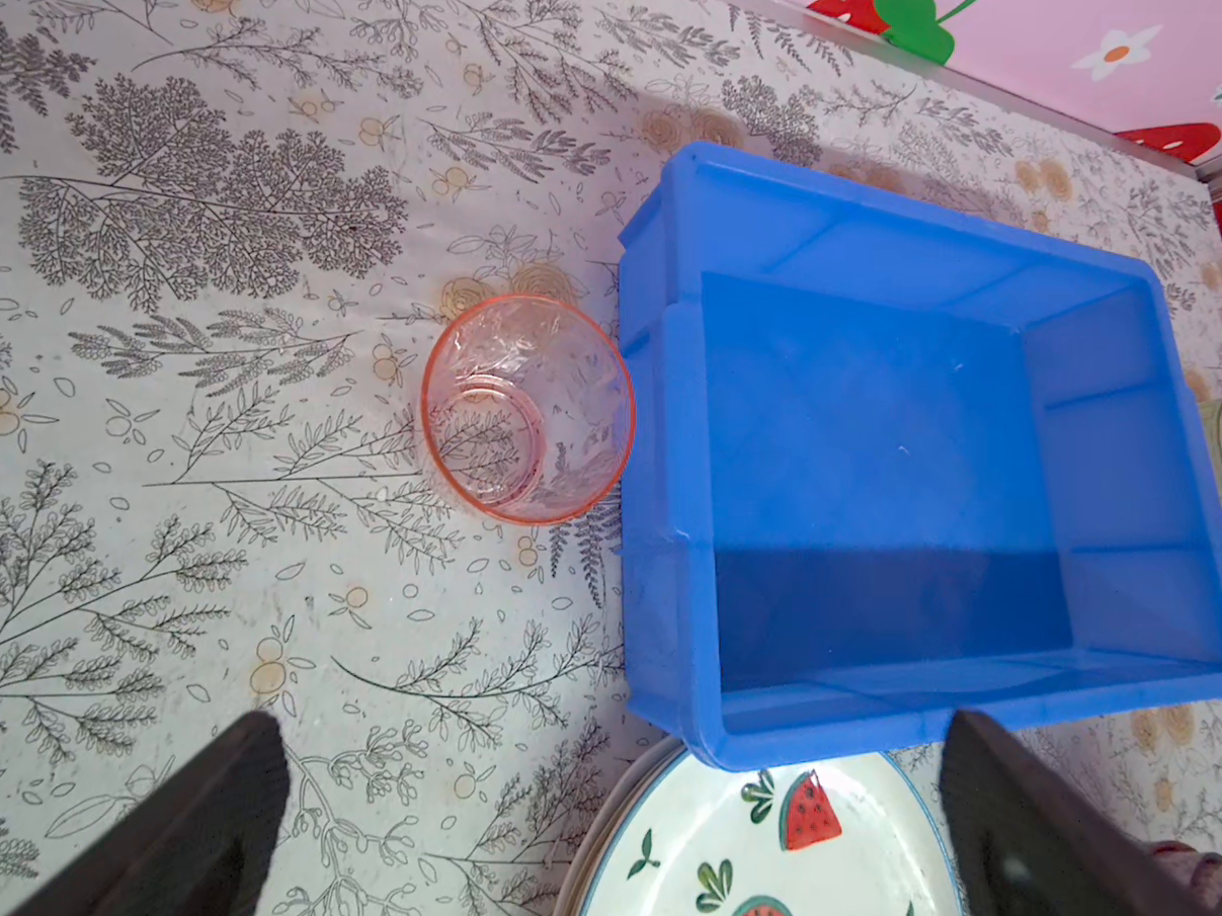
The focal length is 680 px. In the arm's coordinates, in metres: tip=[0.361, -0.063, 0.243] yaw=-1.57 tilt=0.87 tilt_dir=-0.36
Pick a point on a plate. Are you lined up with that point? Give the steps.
Plate: pixel (805, 850)
Spot straight below the gripper: (404, 658)
Offset right in the picture ≈ 0.186 m
Offset up in the picture ≈ -0.083 m
Picture right, in the arm's axes = (cos(yaw), sin(yaw)) = (cos(-1.57), sin(-1.57)) = (0.001, -1.000)
Picture up, in the arm's axes = (-sin(yaw), cos(yaw)) = (1.000, 0.001)
Move = offset right · picture right + offset up · picture up = 0.186 · (0.001, -1.000) + (-0.083) · (1.000, 0.001) = (-0.083, -0.186) m
Target = tip + move = (0.361, -0.063) + (-0.083, -0.186) = (0.278, -0.249) m
Distance to move = √((-0.083)² + (-0.186)²) = 0.204 m
Lined up (within 0.02 m)? 0.204 ≥ 0.02, so no
